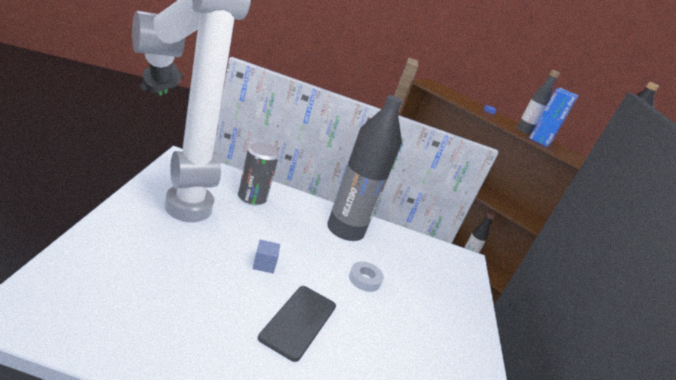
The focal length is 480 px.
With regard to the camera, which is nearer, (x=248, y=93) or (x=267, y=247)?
(x=267, y=247)

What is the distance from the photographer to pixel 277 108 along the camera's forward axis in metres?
1.398

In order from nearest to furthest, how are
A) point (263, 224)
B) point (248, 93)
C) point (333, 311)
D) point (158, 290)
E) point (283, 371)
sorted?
point (283, 371) < point (158, 290) < point (333, 311) < point (263, 224) < point (248, 93)

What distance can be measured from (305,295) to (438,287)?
0.298 m

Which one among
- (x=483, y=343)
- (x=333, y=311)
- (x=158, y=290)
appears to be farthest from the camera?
(x=483, y=343)

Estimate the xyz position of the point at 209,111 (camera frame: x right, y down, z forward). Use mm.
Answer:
(-222, -135, 830)

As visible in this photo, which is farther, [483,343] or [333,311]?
[483,343]

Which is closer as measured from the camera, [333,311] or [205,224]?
[333,311]

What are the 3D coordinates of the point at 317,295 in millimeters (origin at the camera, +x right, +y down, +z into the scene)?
(-36, 183, 838)

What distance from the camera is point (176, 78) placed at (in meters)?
1.005

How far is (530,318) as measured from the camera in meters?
0.998

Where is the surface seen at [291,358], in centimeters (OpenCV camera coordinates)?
(-6.8, 24.9, 70.9)

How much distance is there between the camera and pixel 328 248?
976 millimetres

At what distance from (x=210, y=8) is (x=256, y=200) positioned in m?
0.409

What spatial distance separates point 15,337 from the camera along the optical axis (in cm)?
61.8

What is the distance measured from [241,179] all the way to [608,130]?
745 millimetres

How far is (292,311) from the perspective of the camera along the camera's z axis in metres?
0.787

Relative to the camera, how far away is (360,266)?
0.925 metres

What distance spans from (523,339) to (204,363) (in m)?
0.661

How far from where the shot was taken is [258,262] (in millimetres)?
849

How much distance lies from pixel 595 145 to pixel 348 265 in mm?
559

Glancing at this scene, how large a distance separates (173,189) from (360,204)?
1.206ft

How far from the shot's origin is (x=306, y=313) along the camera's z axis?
0.794 m
